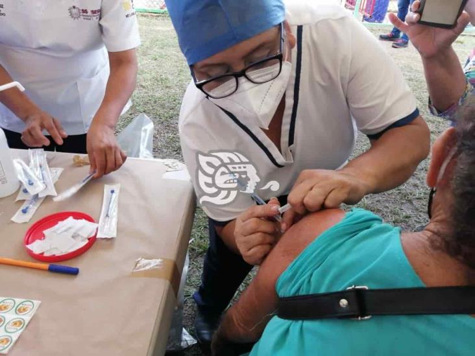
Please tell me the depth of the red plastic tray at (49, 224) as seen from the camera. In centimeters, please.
84.7 centimetres
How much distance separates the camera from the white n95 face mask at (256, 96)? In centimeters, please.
86.8 centimetres
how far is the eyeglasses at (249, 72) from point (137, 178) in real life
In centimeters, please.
27.8 centimetres
